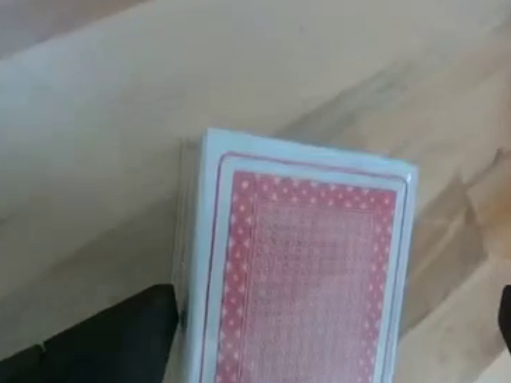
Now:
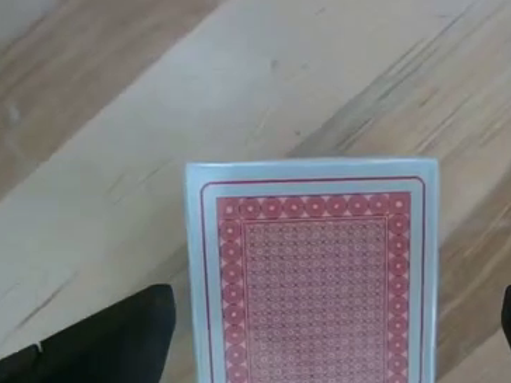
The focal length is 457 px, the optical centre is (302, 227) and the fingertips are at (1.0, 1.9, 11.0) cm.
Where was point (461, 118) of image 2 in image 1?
[420, 133]
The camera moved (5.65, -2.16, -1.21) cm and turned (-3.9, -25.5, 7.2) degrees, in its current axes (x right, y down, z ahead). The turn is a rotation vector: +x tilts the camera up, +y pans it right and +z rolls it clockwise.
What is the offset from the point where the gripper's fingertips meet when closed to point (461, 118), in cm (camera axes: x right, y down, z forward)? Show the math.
Same point in image 1: (420, 133)
Lens distortion: small
With the camera's turn undone = (420, 133) rotated by (3.9, 25.5, -7.2) degrees = (670, 37)
Shift in x = 670 - 461 = 209 px
Pixels from centre = 670 - 302 = 368 px
Depth = (focal length · move right - pixels from centre · move ahead) / shift = (457 · 5.65 - 368 · (-1.21)) / 209 = (2582.05 - (-445.28)) / 209 = 3027.33 / 209 = 14.5 cm
Right of the camera = (x - centre x) · depth / focal length = (461 - 302) · 14.5 / 457 = 5.0 cm
Down from the camera = (y - centre y) · depth / focal length = (118 - 227) · 14.5 / 457 = -3.5 cm
From the fingertips = (right, down, depth) - fingertips = (5.0, -3.5, 14.5) - (1.0, 1.9, 11.0) = (4.0, -5.4, 3.5) cm
Is that point where the fingertips would close? no
